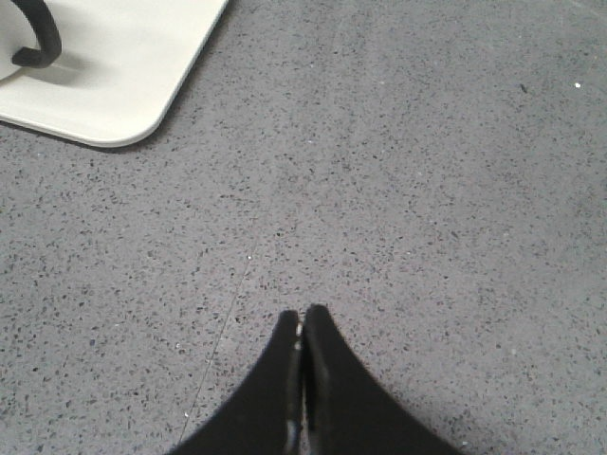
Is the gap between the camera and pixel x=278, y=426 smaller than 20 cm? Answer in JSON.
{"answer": true}

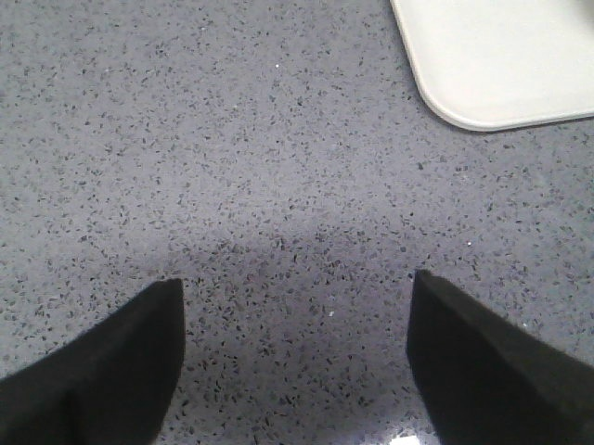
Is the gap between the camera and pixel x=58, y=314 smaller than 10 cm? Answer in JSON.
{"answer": false}

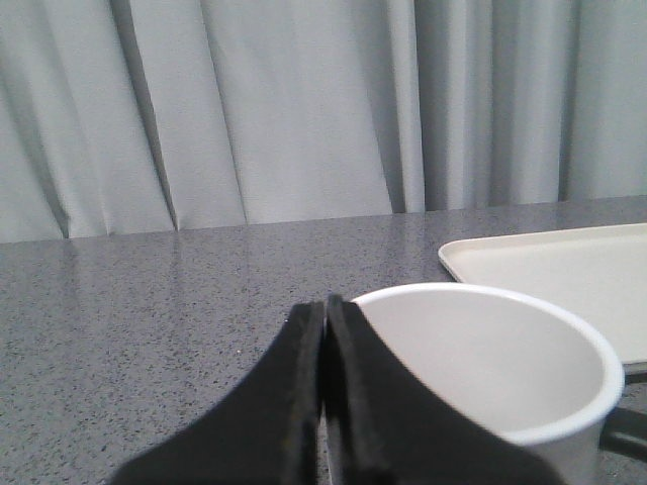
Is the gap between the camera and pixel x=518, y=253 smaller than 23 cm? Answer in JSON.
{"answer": false}

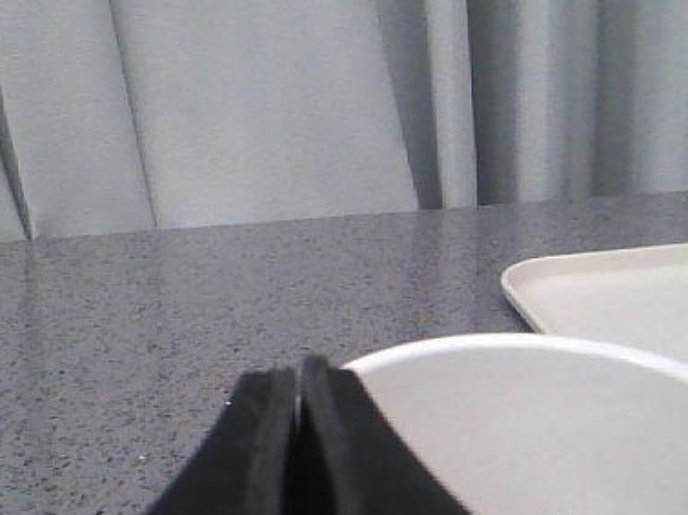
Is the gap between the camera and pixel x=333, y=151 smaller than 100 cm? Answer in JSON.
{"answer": true}

